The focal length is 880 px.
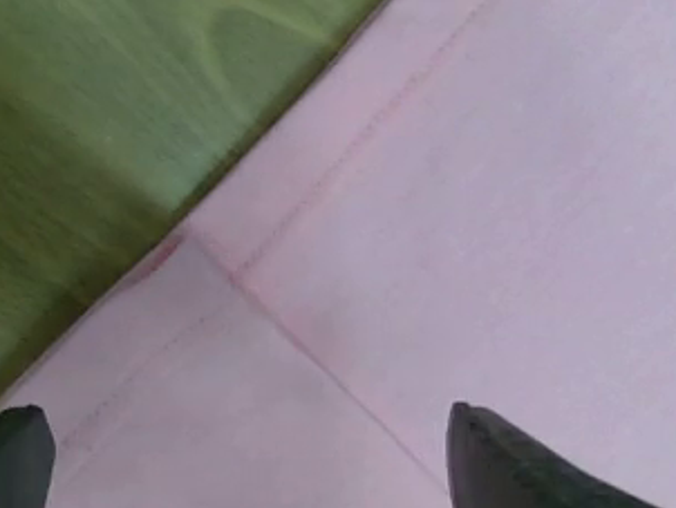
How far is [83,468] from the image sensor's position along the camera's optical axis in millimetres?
191

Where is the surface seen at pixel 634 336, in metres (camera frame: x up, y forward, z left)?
(-0.024, 0.251, -0.083)

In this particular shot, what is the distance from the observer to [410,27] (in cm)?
20.2

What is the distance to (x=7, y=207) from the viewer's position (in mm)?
173

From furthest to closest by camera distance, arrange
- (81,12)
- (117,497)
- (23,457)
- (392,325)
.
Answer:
(392,325) > (117,497) > (81,12) > (23,457)

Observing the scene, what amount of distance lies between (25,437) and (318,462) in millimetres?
97

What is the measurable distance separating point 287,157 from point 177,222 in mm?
28

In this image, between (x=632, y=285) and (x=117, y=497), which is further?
(x=632, y=285)

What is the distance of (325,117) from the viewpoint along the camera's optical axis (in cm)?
19.7

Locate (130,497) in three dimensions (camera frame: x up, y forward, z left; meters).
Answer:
(-0.057, 0.197, 0.048)

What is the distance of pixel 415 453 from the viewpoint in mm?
228

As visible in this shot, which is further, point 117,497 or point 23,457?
point 117,497

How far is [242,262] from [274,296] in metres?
0.011

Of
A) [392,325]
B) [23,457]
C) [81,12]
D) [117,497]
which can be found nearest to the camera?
[23,457]

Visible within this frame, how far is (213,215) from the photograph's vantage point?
0.624ft

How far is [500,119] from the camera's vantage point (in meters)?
0.217

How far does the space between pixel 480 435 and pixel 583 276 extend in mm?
118

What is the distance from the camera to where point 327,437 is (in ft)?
0.708

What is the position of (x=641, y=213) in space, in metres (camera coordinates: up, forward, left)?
(0.010, 0.242, -0.081)

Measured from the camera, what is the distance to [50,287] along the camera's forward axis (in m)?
0.180

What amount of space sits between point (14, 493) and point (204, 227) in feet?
0.253

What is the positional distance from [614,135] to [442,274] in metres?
0.059

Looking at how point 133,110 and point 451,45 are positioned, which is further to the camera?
point 451,45
